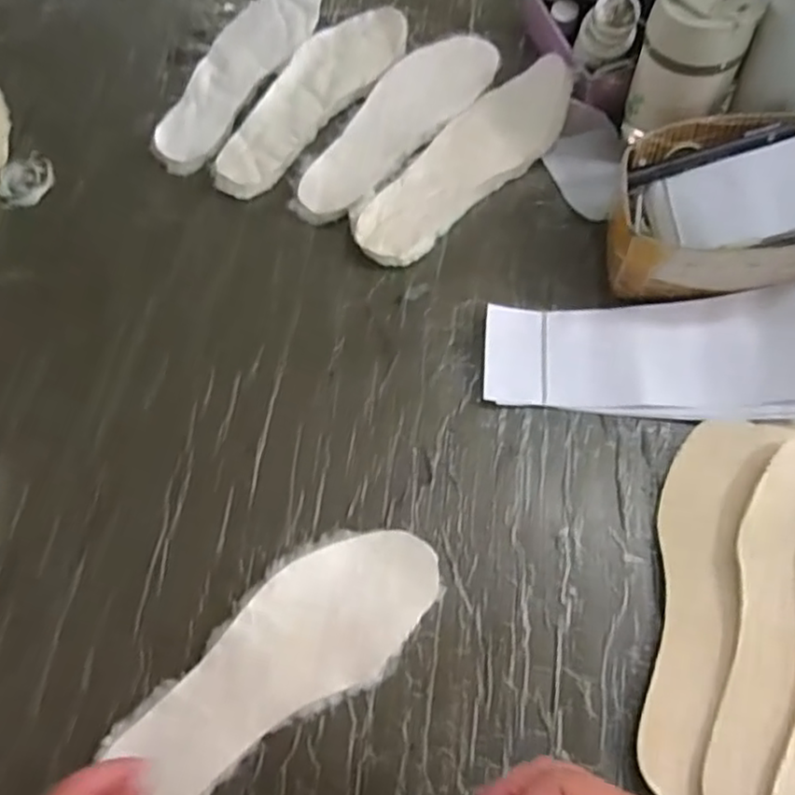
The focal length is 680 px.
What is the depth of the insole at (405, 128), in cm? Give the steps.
Edge pixels: (292, 210), (484, 38)
Real size ≈ 26.3 cm
Apparent size = sqrt((484 - 292)^2 + (210 - 38)^2) = 258 px
Depth = focal length * real size / apparent size = 680 * 26.3 / 258 = 69.3 cm
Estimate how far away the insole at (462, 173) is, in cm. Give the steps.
Edge pixels: (363, 252), (571, 76)
Real size ≈ 26.6 cm
Apparent size = sqrt((571 - 363)^2 + (252 - 76)^2) = 272 px
Depth = focal length * real size / apparent size = 680 * 26.6 / 272 = 66.5 cm
